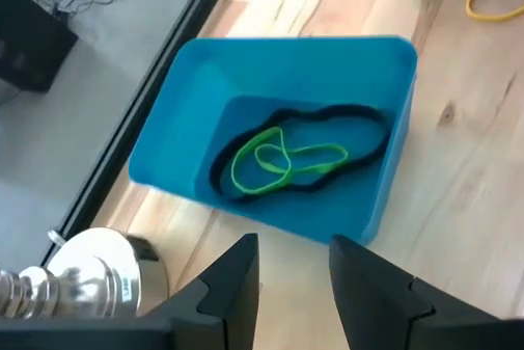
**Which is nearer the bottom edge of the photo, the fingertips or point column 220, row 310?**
point column 220, row 310

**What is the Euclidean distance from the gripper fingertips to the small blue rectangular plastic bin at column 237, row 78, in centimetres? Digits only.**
22.2

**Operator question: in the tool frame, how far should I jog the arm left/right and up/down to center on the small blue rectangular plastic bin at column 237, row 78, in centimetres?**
left 3.5; up 4.7

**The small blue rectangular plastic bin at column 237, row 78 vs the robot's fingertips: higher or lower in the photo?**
higher

